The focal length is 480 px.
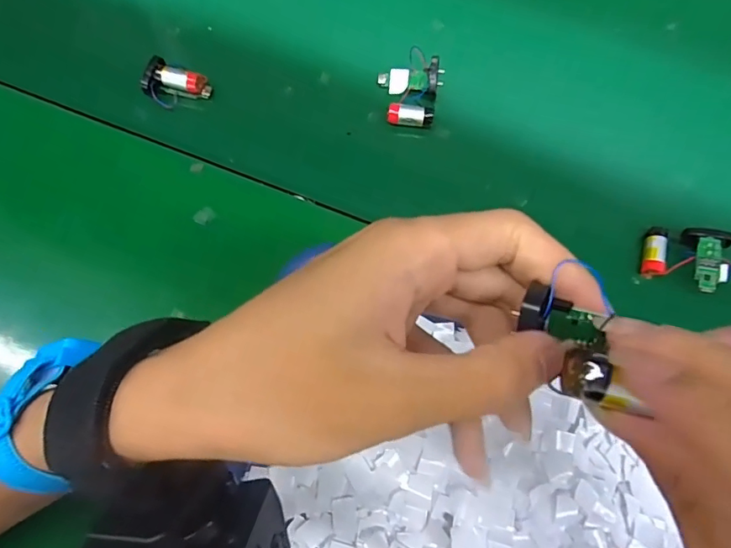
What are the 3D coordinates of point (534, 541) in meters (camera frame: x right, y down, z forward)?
(0.097, 0.152, 0.269)

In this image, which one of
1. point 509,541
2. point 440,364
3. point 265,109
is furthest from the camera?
point 265,109

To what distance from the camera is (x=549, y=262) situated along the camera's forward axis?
15.1 centimetres

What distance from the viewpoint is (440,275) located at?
13.9cm

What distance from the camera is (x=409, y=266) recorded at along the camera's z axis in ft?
0.437

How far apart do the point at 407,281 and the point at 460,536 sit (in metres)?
0.208

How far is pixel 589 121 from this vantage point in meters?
0.447

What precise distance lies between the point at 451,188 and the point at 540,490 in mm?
245

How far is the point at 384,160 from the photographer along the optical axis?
41.3 cm

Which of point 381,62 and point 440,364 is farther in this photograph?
point 381,62

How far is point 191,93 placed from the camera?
0.410m

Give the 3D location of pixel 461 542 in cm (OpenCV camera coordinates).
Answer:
(5.5, 15.3, 27.2)

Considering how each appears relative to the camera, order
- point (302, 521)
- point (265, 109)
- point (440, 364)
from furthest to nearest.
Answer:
point (265, 109) > point (302, 521) > point (440, 364)

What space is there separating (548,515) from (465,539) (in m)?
0.049

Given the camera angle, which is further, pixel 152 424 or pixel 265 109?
pixel 265 109

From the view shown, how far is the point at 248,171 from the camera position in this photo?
397 millimetres

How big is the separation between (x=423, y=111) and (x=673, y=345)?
312mm

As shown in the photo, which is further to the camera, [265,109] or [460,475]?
[265,109]

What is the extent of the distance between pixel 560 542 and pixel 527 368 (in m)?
0.193

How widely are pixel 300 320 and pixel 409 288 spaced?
0.031 m

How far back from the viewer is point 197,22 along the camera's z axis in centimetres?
44.4

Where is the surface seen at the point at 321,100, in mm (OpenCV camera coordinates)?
(-37, -148, 414)

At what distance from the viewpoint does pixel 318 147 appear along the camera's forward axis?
0.406m
